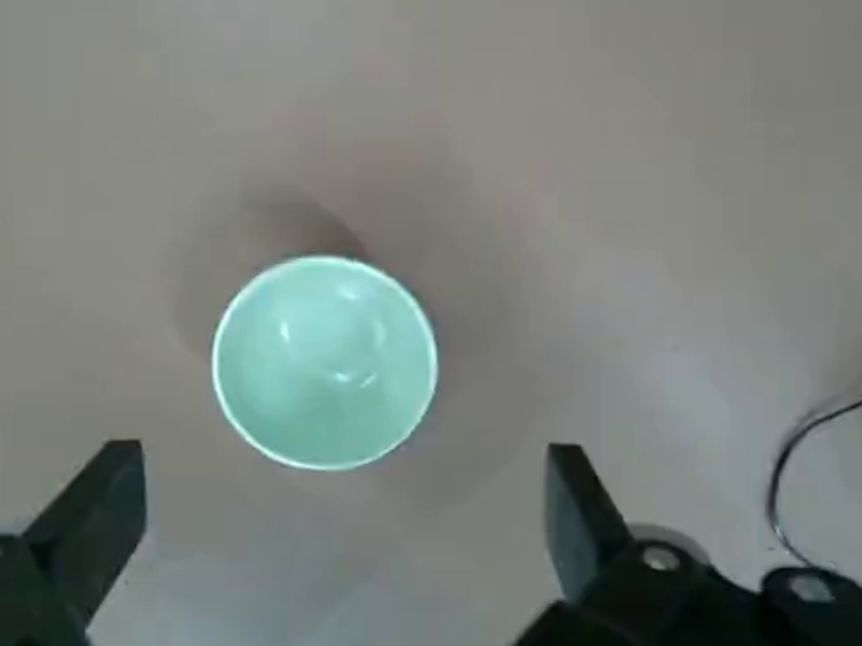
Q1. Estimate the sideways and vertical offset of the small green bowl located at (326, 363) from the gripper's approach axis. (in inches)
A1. Left 1.3 in / down 2.5 in

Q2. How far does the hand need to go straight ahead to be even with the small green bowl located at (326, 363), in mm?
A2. 256 mm

